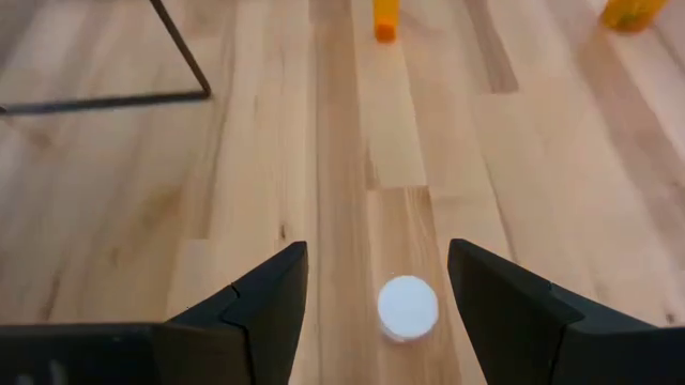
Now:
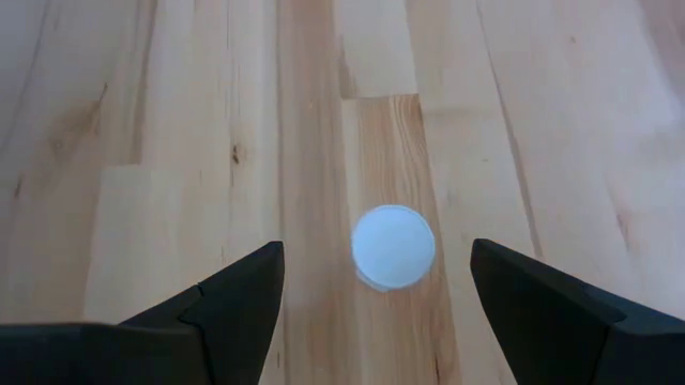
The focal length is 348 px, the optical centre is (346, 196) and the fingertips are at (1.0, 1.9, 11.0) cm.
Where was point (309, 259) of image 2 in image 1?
[341, 319]
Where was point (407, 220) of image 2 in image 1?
[418, 288]
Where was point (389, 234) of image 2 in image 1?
[403, 298]
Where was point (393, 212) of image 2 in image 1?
[407, 281]
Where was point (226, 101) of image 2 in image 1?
[276, 189]
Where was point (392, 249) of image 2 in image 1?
[406, 309]
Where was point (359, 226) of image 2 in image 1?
[380, 293]
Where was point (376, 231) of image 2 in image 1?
[395, 296]
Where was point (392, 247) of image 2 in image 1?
[406, 307]
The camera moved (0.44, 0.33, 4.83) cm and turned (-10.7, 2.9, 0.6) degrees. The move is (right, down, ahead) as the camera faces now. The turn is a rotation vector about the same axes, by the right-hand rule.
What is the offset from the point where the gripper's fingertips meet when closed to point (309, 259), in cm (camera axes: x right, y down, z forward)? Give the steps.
Same point in image 1: (341, 319)
Lens distortion: small
With the camera's turn undone = (341, 319) rotated by (10.7, -2.9, -0.6) degrees = (325, 250)
Parallax in x = 325 - 309 = 16 px
Pixels from centre = 325 - 346 = -21 px
Depth = (focal length · move right - pixels from centre · move ahead) / parallax = (348 · 0.44 - (-21) · 4.83) / 16 = (153.12 - (-101.43)) / 16 = 254.55 / 16 = 15.9 cm
Right of the camera = (x - centre x) · depth / focal length = (309 - 346) · 15.9 / 348 = -1.7 cm
Down from the camera = (y - centre y) · depth / focal length = (259 - 196) · 15.9 / 348 = 2.9 cm
From the fingertips = (right, down, depth) - fingertips = (-1.7, 2.9, 15.9) - (1.0, 1.9, 11.0) = (-2.7, 1.0, 4.9) cm
Is that point where the fingertips would close? no
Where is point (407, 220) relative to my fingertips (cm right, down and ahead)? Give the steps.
Same point in image 1: (418, 288)
Lens distortion: small, but the point shifts too little to triangulate reliably
Depth ≈ 11.0 cm
Right of the camera = (x - centre x) · depth / focal length = (407 - 346) · 11.0 / 348 = 1.9 cm
Down from the camera = (y - centre y) · depth / focal length = (220 - 196) · 11.0 / 348 = 0.8 cm
From the fingertips = (right, down, depth) - fingertips = (1.9, 0.8, 11.0) - (1.0, 1.9, 11.0) = (0.9, -1.1, 0.0) cm
Is that point where the fingertips would close? maybe
